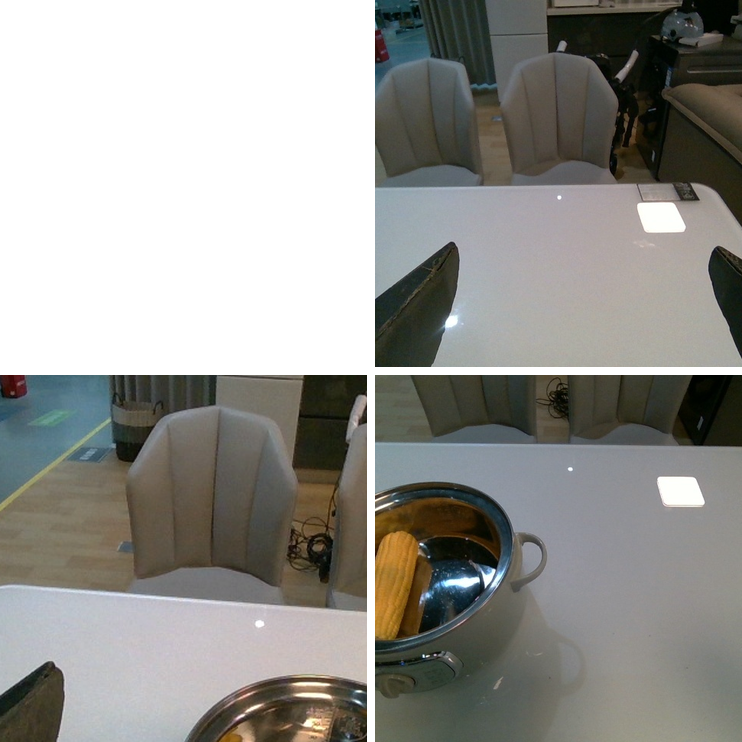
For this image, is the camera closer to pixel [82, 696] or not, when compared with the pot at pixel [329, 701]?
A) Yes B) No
B
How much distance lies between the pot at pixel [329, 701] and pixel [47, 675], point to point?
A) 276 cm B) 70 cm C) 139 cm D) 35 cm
D
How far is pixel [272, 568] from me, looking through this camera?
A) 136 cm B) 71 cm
A
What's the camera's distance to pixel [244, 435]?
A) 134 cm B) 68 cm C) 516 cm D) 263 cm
A
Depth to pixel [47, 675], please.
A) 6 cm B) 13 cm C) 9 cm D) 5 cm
C
